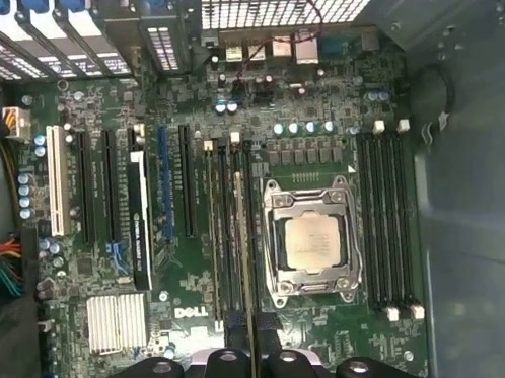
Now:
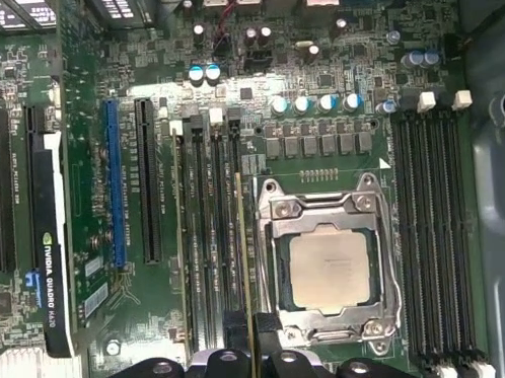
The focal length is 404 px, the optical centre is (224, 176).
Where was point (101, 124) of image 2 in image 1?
[158, 142]
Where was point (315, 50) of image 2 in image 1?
[303, 91]
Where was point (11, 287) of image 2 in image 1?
[92, 254]
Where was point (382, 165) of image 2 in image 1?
[350, 170]
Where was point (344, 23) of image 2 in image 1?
[323, 72]
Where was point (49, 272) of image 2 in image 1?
[137, 237]
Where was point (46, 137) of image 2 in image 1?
[132, 154]
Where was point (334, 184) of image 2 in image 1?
[316, 184]
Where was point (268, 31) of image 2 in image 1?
[270, 78]
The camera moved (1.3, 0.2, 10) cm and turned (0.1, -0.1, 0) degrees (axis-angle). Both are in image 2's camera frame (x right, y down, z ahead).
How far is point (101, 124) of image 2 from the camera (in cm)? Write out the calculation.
In image 1: (158, 142)
Lens distortion: small
With the camera's turn undone = (158, 142) rotated by (-0.1, 0.1, 0) degrees = (159, 143)
Shift in x = 159 - 101 = 58 px
Pixels from centre = 159 - 224 = -65 px
Depth = (focal length × move right - pixels from centre × move ahead) / shift = (404 × 1.3 - (-65) × 10) / 58 = (525.2 - (-650)) / 58 = 1175.2 / 58 = 20.3 cm
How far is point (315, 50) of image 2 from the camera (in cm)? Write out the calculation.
In image 1: (303, 91)
Lens distortion: small
With the camera's turn undone = (303, 91) rotated by (-0.1, 0.1, 0) degrees = (304, 92)
Shift in y = 92 - 50 = 42 px
Pixels from centre = 92 - 176 = -84 px
Depth = (focal length × move down - pixels from centre × move ahead) / shift = (404 × 0.2 - (-84) × 10) / 42 = (80.8 - (-840)) / 42 = 920.8 / 42 = 21.9 cm
